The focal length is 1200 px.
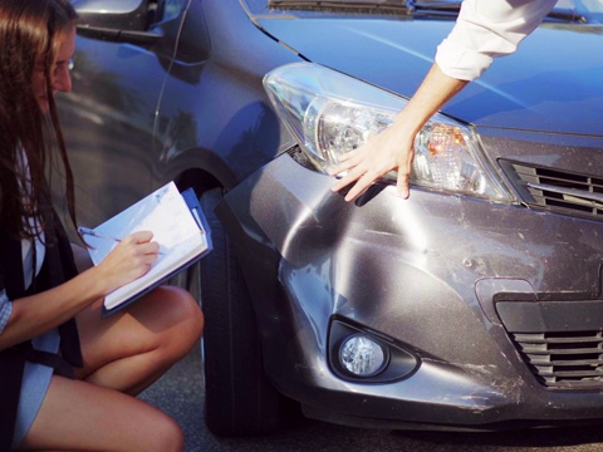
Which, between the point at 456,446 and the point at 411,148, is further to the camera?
the point at 456,446

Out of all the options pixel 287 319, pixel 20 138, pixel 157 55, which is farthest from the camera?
pixel 157 55

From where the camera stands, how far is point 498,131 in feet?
9.25

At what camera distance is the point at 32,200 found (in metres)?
2.48

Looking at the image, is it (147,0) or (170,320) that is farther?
(147,0)

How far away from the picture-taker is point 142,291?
2.59 metres

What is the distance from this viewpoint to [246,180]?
120 inches

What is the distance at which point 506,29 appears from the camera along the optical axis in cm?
263

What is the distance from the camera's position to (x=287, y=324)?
115 inches

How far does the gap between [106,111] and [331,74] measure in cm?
141

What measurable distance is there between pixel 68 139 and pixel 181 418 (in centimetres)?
147

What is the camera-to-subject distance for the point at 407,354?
2.79 metres

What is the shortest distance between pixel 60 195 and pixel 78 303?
221 centimetres

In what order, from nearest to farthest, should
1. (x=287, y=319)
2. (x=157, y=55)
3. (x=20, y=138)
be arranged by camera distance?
1. (x=20, y=138)
2. (x=287, y=319)
3. (x=157, y=55)

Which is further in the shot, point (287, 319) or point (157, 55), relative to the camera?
point (157, 55)

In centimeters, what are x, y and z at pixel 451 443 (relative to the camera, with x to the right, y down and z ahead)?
(42, 61, 334)

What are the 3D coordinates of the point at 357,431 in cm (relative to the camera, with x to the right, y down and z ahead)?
(16, 59, 345)

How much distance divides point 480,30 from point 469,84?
406 mm

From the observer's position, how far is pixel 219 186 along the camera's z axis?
11.0ft

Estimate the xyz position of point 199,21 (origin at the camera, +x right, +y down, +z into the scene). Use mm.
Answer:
(-307, -612, 3598)

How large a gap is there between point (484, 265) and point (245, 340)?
76 centimetres

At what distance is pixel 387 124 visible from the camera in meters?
2.86

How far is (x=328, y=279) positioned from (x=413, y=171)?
1.06 feet
